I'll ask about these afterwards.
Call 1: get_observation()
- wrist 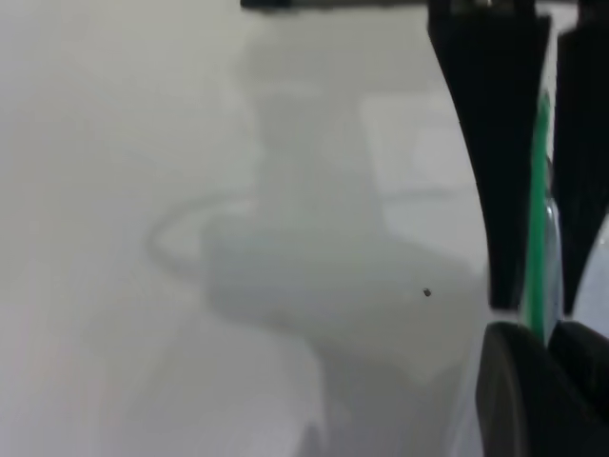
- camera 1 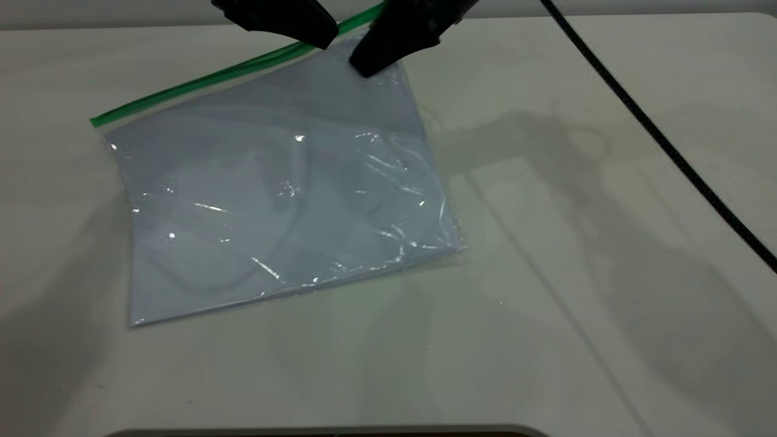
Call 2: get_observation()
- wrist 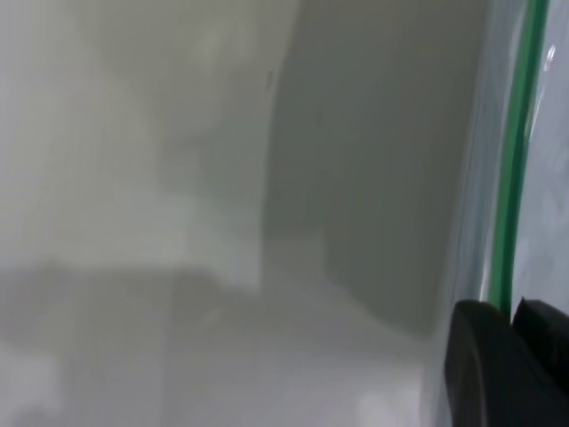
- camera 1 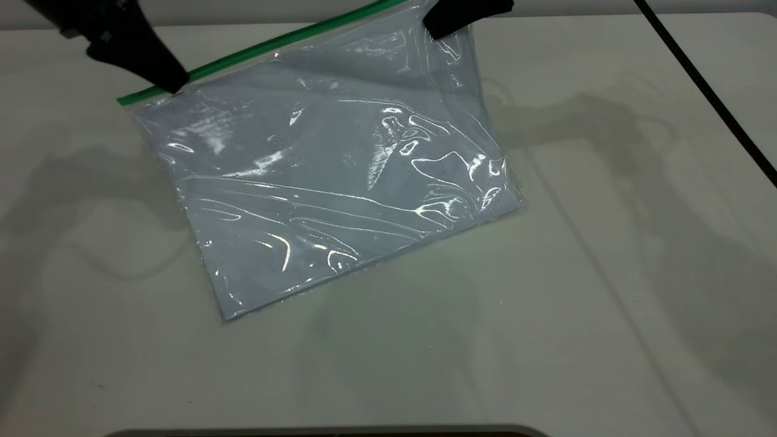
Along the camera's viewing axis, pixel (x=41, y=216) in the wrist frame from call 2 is 23.0 cm out.
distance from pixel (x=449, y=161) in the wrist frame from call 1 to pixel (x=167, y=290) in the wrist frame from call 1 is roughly 17.8 cm
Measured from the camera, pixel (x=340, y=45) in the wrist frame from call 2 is 27.3 cm away.
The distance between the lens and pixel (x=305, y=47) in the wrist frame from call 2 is 26.9 cm.
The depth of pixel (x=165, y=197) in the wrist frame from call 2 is 24.6 cm.
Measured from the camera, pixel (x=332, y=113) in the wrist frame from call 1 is 35.0 cm away.
